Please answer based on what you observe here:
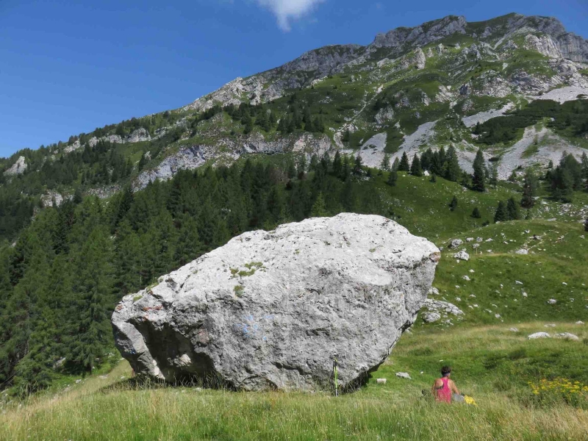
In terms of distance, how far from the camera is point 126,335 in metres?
11.7

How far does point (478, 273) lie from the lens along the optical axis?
35406 mm

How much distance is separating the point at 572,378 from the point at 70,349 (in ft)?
167

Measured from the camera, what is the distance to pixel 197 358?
1144 centimetres

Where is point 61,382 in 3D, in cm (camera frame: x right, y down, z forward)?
(-2959, 2061, 3859)

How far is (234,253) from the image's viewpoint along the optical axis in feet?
44.7

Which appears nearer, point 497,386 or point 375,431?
point 375,431

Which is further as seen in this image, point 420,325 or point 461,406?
point 420,325

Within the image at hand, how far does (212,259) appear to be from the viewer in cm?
1343

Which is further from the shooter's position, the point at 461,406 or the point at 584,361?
the point at 584,361

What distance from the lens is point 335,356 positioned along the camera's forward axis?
437 inches

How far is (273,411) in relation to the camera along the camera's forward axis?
7059 mm

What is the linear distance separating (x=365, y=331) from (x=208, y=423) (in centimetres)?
680

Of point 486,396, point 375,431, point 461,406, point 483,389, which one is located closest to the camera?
point 375,431

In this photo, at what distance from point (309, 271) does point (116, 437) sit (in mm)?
7559

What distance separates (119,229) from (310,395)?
8018 centimetres

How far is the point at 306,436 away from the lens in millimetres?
5398

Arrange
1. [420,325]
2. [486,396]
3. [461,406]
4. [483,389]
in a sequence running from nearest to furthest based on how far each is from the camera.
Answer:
[461,406]
[486,396]
[483,389]
[420,325]

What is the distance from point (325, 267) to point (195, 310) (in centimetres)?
512

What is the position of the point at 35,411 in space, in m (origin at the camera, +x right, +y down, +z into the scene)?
(-6.04, 4.46, 7.10)

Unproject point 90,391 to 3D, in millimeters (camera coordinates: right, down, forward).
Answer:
(-8561, 7198, 12781)

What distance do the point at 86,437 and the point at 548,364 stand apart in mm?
16877

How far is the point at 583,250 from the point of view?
4153 cm
